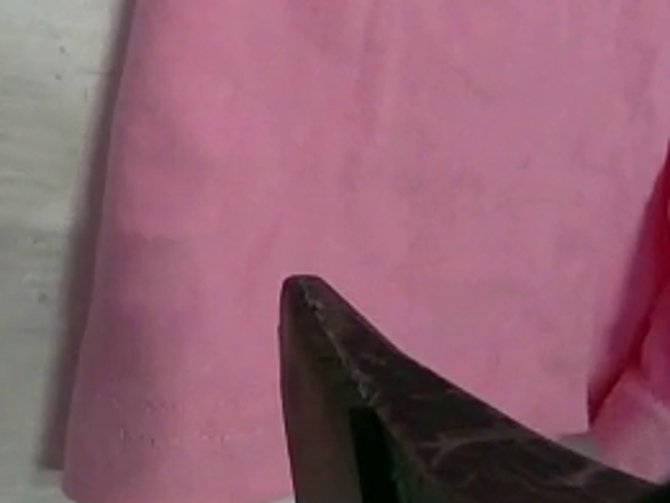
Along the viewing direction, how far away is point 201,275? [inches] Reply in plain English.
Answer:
Point 201,275 sits about 7.3 in away.
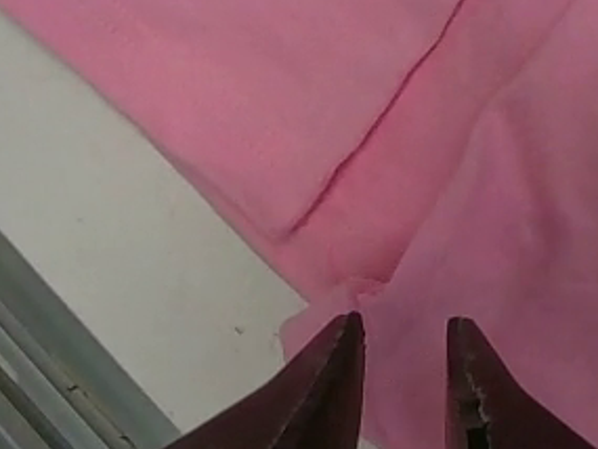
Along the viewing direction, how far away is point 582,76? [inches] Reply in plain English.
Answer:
Point 582,76 sits about 6.8 in away.
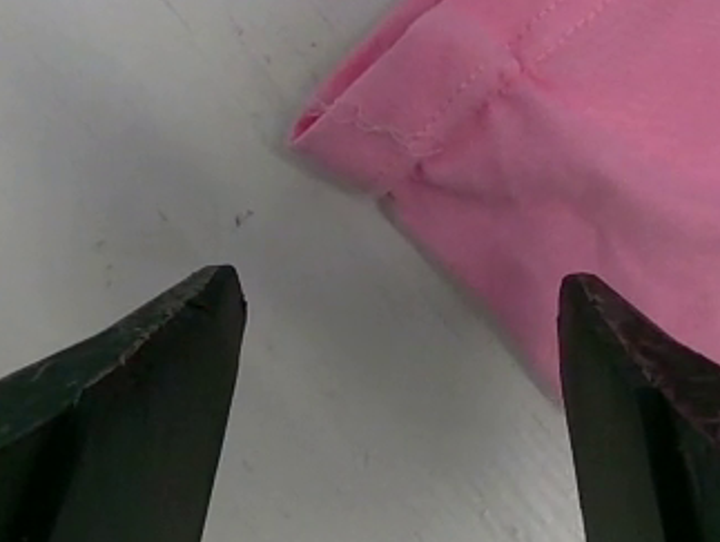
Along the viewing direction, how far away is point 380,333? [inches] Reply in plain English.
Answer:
Point 380,333 sits about 7.2 in away.
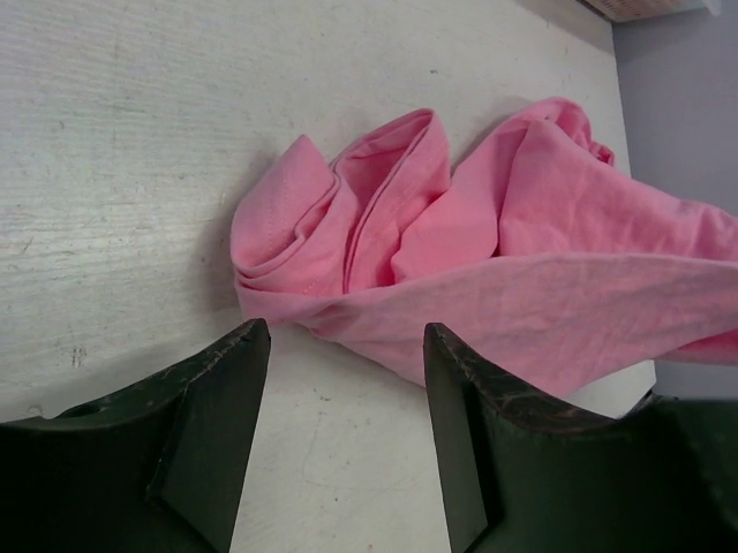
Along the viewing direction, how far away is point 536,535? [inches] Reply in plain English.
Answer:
Point 536,535 sits about 2.4 in away.
